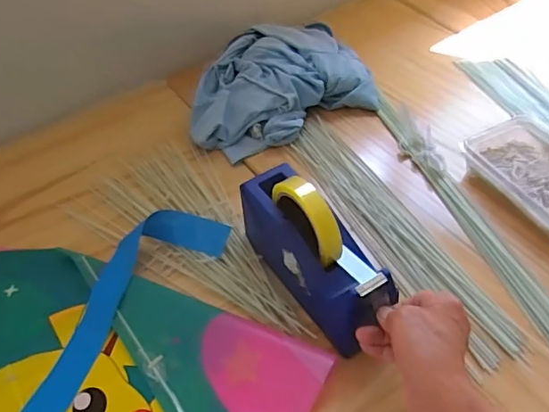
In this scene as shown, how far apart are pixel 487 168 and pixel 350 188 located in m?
0.170

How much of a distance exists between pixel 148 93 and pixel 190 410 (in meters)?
0.542

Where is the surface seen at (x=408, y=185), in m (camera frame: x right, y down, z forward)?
(0.177, -0.028, 0.671)

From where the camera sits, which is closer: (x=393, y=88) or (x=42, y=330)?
(x=42, y=330)

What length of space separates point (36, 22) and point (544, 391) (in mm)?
877

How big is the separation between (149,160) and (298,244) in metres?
0.318

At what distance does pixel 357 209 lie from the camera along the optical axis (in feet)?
2.115

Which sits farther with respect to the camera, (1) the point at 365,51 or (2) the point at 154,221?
(1) the point at 365,51

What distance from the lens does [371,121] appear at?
2.527 ft

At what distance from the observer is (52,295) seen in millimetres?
590

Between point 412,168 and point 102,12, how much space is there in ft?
1.928

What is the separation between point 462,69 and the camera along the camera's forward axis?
0.839 meters

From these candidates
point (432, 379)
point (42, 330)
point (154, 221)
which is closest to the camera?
point (432, 379)

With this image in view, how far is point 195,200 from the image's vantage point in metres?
0.676

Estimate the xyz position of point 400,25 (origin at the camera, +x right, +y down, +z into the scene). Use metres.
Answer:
(0.235, -0.336, 0.947)

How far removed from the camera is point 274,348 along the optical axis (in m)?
0.508

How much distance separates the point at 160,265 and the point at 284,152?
0.795ft

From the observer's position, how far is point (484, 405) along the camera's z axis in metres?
0.345

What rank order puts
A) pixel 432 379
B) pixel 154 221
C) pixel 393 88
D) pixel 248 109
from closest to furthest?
pixel 432 379
pixel 154 221
pixel 248 109
pixel 393 88

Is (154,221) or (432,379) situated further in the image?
(154,221)

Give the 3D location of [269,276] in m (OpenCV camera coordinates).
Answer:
(-0.005, 0.080, 0.575)

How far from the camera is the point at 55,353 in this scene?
549 millimetres

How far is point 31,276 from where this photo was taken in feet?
2.014
